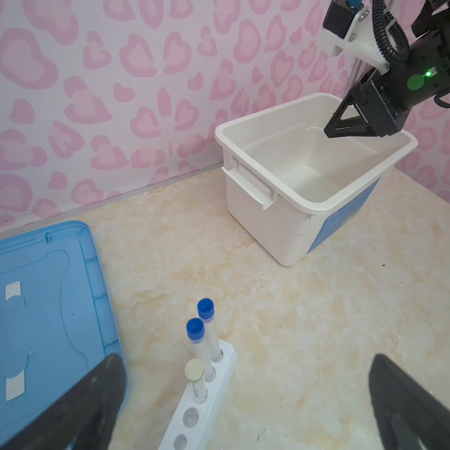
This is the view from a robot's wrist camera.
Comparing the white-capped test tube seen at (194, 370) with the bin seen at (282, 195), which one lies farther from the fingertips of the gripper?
The bin.

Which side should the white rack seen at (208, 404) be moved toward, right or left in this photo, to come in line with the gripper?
Right.

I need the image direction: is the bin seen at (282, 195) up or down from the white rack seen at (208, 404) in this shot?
Up.

